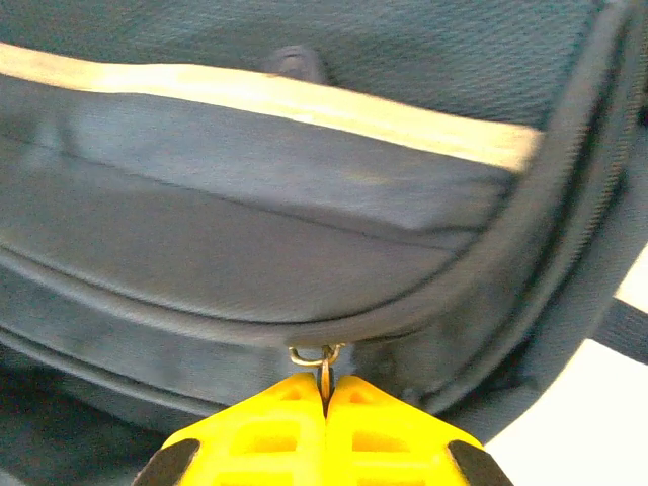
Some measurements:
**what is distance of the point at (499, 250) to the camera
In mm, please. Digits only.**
100

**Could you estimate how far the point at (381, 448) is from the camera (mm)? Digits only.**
72

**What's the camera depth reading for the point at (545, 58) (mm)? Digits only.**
98

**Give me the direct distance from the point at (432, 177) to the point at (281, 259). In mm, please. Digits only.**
43

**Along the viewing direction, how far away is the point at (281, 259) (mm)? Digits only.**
102

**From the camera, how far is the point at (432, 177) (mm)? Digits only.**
99

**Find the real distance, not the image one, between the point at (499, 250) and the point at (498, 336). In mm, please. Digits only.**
30

